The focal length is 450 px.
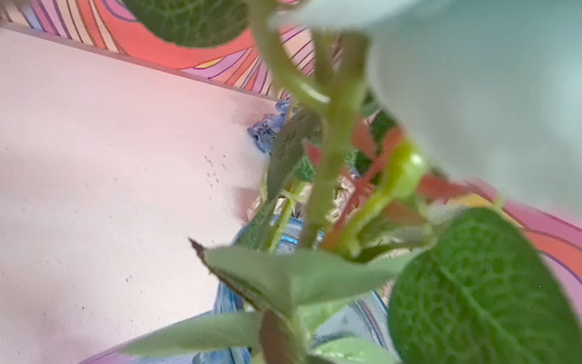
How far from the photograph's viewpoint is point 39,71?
448mm

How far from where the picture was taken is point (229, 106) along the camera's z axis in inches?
28.58

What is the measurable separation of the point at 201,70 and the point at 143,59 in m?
0.12

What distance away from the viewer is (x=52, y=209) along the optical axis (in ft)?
1.22

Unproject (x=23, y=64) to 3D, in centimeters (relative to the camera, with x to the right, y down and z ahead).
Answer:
(-29.5, -12.2, 43.5)

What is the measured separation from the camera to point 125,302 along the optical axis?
1.260ft

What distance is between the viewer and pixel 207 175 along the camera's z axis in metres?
0.57

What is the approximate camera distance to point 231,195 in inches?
23.23

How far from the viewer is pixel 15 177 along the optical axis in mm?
358

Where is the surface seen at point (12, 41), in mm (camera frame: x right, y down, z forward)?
(-314, -149, 440)

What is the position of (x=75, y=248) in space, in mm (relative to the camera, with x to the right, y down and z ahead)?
(-190, 57, 371)

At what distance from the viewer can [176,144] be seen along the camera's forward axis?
0.57 meters

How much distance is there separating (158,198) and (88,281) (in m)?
0.14

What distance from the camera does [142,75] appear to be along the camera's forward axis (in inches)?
23.48
